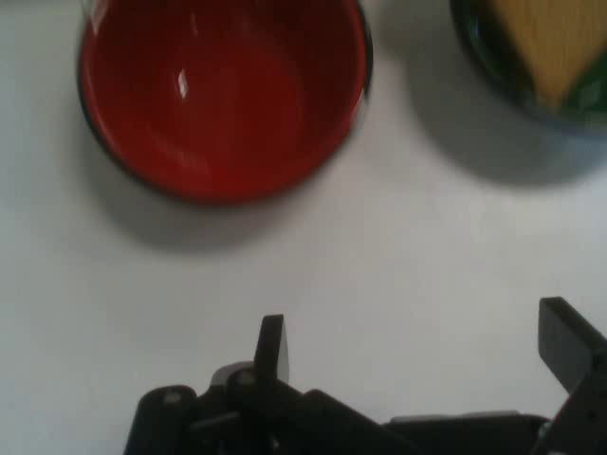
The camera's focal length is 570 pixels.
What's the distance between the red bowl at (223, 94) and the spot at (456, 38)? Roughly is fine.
Approximately 6 inches
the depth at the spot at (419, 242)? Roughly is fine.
Approximately 13 inches
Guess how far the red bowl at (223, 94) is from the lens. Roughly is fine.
Approximately 13 inches
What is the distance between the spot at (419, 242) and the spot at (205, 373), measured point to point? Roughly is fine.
Approximately 6 inches
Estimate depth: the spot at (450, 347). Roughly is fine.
Approximately 13 inches
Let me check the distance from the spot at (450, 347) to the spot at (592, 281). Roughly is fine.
Approximately 4 inches
